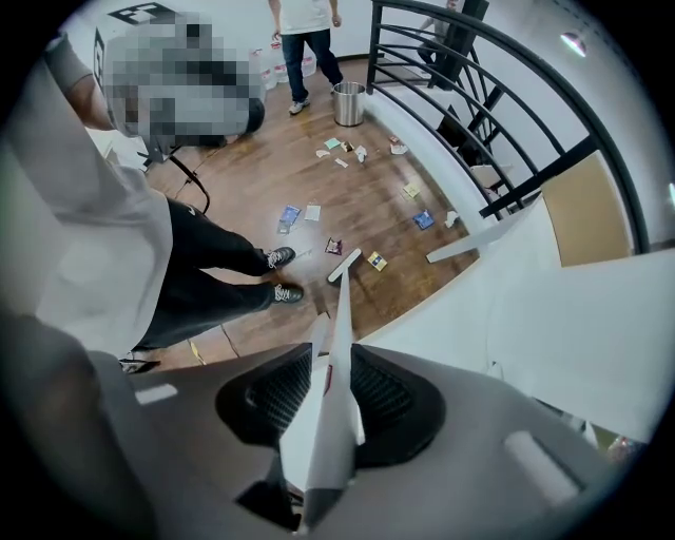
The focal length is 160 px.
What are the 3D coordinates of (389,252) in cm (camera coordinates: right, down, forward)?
(33.1, -7.5, 90.8)

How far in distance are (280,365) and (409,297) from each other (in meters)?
0.933

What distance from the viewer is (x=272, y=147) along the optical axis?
1075 mm

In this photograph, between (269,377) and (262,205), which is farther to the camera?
(262,205)

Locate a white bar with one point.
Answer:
(345, 264)

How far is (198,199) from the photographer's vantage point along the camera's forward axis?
106.1cm

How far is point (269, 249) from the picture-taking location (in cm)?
95.2

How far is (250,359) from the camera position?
0.070m

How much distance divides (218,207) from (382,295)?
4.335 feet

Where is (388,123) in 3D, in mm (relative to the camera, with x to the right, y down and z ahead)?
(460, -1182, 1031)

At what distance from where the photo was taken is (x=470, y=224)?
2.857ft

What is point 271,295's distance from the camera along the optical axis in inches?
30.49

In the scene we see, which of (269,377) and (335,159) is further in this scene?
(335,159)

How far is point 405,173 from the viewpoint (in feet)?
3.214

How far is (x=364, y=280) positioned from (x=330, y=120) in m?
1.355

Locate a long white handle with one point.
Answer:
(335, 347)

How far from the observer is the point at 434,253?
2.668ft

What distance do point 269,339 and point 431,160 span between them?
5.307 ft

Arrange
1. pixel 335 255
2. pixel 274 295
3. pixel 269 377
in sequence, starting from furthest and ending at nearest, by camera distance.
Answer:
pixel 335 255
pixel 274 295
pixel 269 377
